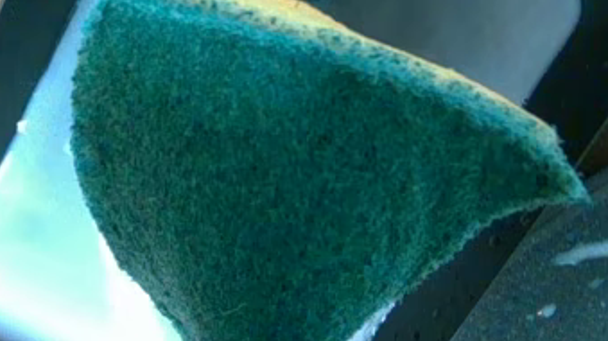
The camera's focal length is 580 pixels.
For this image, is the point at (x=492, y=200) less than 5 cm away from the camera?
No
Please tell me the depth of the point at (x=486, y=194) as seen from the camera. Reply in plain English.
From the viewpoint of this photo, the point at (x=486, y=194) is 0.071 m away.
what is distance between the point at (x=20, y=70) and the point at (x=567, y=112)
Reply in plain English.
A string stretched from the point at (x=20, y=70) to the point at (x=567, y=112) would measure 0.197 m.
